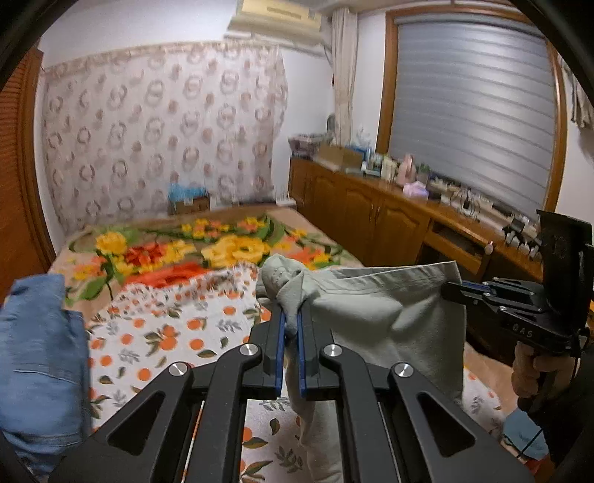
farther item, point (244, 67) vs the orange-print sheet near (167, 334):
Point (244, 67).
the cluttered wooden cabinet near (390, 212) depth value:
1300 mm.
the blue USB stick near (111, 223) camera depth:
Blue USB stick not visible.
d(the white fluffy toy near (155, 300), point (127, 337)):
Not in this picture.
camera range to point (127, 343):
251 mm.
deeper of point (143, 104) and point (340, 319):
Point (143, 104).
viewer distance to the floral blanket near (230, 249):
975 mm.
